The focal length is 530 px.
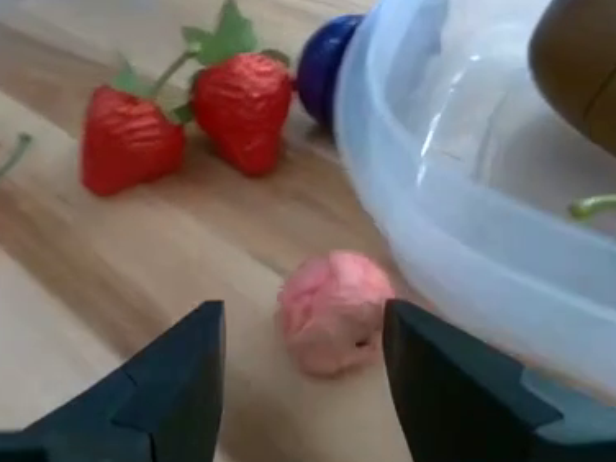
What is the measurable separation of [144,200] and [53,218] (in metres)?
0.029

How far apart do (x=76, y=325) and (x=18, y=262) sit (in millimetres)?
31

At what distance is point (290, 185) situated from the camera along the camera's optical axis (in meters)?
0.165

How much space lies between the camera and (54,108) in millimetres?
195

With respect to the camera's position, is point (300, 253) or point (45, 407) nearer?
point (45, 407)

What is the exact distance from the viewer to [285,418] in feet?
0.388

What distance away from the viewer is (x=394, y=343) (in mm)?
99

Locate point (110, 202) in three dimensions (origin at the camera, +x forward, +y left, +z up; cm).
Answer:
(16.2, 6.2, 0.9)

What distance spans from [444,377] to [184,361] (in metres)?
0.038

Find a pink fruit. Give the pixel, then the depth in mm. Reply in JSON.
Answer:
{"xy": [333, 312], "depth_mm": 115}

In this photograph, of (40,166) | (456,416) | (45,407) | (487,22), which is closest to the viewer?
(456,416)

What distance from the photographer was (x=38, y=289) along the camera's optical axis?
14.2cm

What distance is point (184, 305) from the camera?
0.452 ft

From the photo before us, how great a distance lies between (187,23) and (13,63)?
0.251ft

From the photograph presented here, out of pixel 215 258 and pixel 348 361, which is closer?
pixel 348 361

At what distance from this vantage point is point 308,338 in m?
0.117

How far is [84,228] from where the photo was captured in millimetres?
156

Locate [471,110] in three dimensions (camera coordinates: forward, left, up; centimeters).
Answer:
(18.6, -5.5, 4.1)
